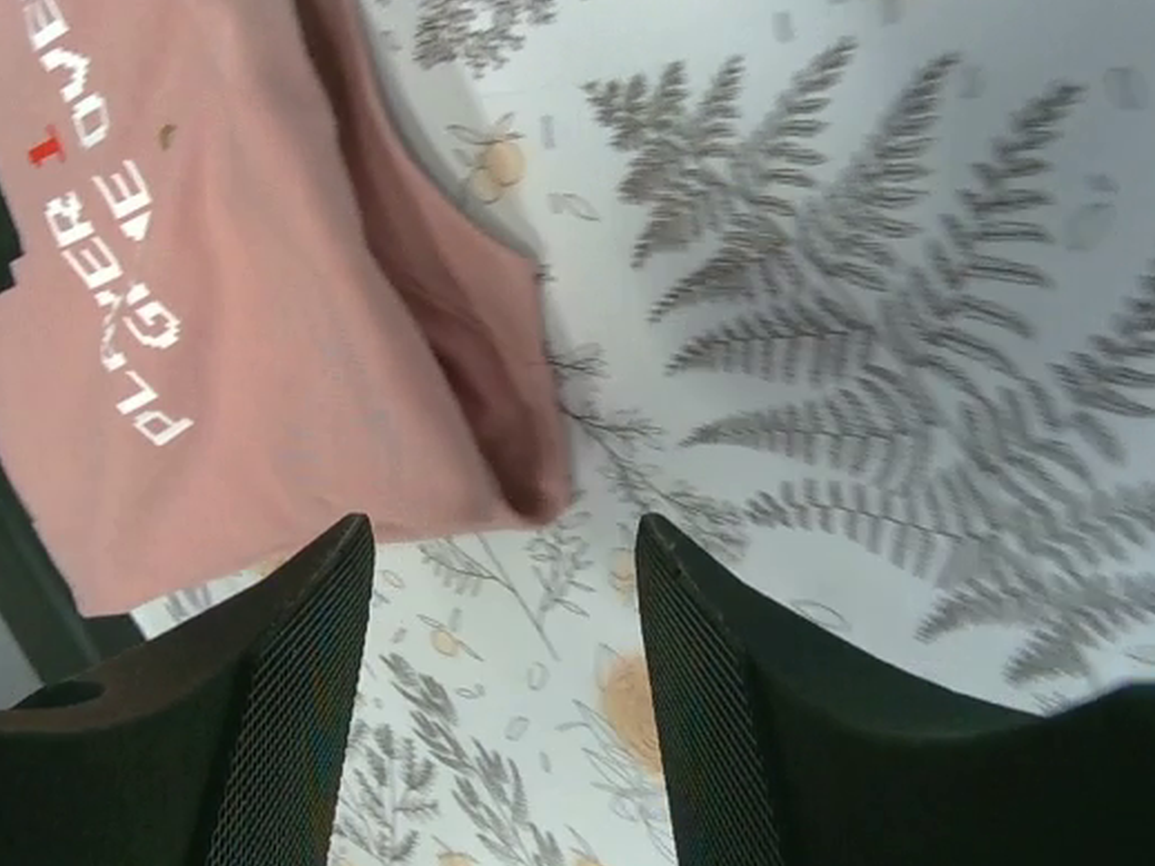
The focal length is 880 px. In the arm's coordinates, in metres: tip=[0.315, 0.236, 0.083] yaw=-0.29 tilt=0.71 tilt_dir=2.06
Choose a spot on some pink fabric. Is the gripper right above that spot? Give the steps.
Pink fabric: at (265, 348)
Spot straight below the gripper: (663, 403)
Error right in the image: about -0.093 m
Error up in the image: about 0.008 m
Image right, in the arm's axes = (cos(yaw), sin(yaw)) = (cos(-0.29), sin(-0.29)) = (0.958, -0.286)
Image up, in the arm's axes = (-sin(yaw), cos(yaw)) = (0.286, 0.958)
Move = error right * image right + error up * image up = -0.093 * (0.958, -0.286) + 0.008 * (0.286, 0.958) = (-0.087, 0.034) m
Target = tip + move = (0.315, 0.236) + (-0.087, 0.034) = (0.228, 0.270) m
Length of the move = sqrt((-0.087)^2 + 0.034^2) = 0.093 m
Lined up (within 0.02 m)? 0.093 >= 0.02, so no
